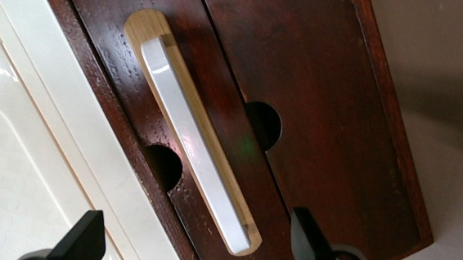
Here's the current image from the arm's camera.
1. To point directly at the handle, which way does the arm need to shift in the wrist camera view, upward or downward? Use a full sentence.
In the camera picture, the vertical way to aim at the handle is up.
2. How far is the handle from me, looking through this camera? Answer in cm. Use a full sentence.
The estimated depth of the handle from the camera is 20.3 cm.
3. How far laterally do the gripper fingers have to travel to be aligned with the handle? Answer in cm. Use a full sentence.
In the left-right direction, the handle is displaced from the claw by 0.5 cm left.
